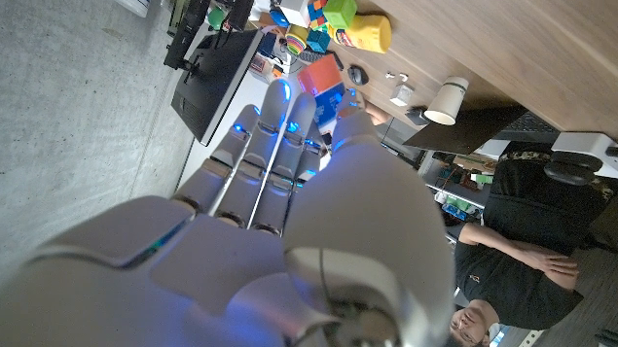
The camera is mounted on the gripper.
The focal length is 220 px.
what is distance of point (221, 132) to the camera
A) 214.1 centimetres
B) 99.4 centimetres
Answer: A
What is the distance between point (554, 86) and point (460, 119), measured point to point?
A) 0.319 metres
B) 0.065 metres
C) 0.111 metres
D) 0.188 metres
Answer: A
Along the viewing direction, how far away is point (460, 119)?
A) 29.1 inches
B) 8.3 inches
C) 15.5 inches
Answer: A
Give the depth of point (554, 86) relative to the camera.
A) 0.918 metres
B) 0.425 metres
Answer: B
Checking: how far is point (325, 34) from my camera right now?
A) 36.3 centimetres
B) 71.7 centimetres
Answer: B
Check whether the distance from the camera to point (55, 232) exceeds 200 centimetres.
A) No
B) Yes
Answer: A
